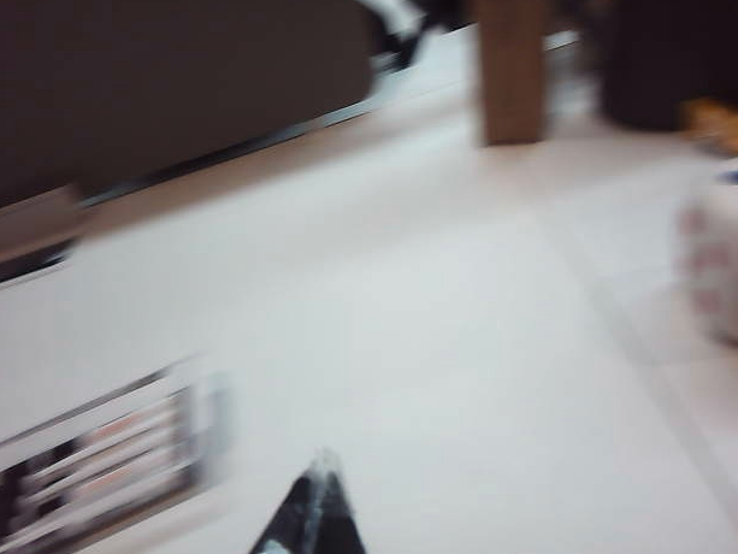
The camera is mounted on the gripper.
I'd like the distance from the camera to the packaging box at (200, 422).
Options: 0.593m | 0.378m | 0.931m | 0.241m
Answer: 0.378m
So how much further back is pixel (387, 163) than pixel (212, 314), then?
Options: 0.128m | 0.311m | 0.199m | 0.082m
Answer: 0.128m
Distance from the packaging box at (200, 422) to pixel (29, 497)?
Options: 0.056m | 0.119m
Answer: 0.119m
